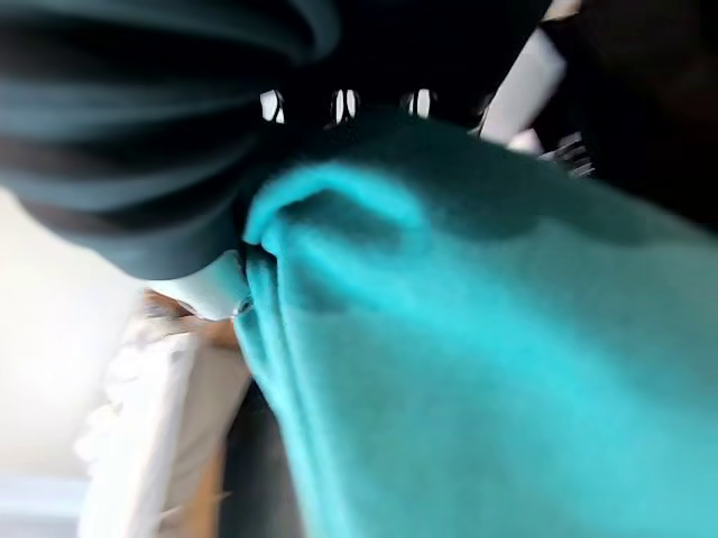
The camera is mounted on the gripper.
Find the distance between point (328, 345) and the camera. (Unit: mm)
~74mm

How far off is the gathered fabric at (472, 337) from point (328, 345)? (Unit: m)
~0.030m

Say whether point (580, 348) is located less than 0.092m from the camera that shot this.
yes

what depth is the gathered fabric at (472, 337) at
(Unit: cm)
~6.9cm

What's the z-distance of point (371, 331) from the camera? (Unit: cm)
~7.4cm

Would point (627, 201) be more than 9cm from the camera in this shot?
no

